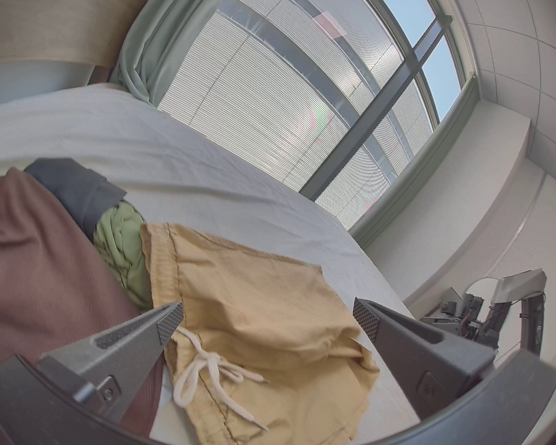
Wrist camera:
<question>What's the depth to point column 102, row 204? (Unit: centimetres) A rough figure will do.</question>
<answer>16</answer>
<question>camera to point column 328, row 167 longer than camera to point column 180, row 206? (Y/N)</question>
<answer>Y</answer>
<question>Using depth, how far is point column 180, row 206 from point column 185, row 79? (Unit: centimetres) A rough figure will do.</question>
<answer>93</answer>
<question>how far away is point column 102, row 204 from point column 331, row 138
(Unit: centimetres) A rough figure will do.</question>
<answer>151</answer>
